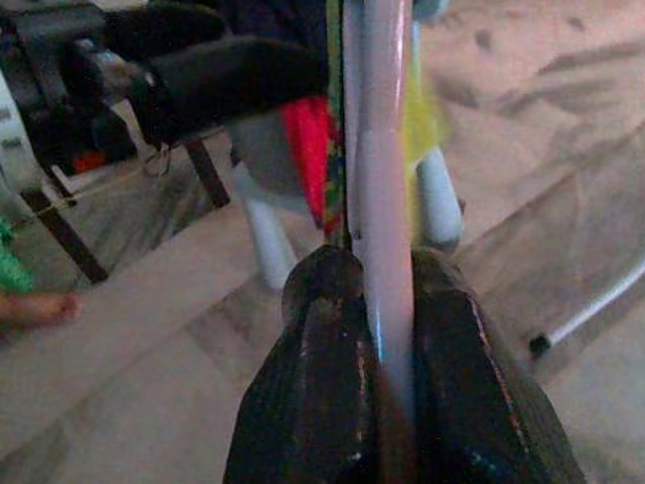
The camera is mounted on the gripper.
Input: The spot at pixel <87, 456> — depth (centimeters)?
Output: 95.5 centimeters
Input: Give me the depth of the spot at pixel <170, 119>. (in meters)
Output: 0.195 meters
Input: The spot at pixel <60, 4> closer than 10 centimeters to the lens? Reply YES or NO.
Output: NO
